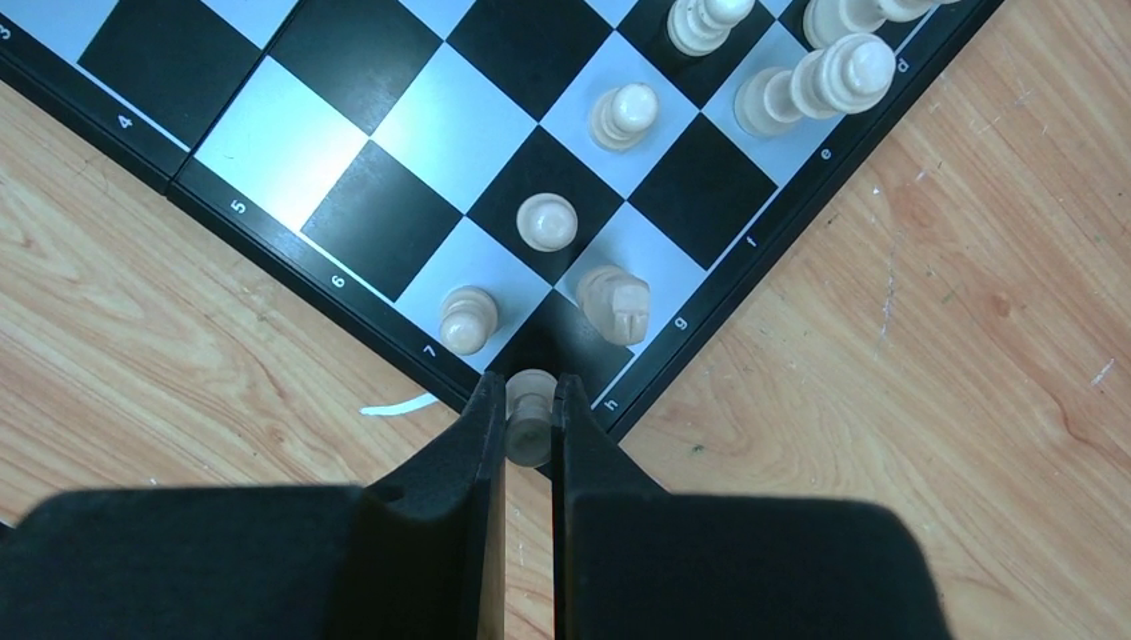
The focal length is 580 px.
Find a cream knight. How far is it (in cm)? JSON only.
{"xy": [615, 304], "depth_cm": 12.9}
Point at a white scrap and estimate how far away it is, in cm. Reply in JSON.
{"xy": [400, 407], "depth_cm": 18.3}
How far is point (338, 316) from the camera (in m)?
0.16
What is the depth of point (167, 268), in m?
0.17
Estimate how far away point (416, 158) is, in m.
0.15
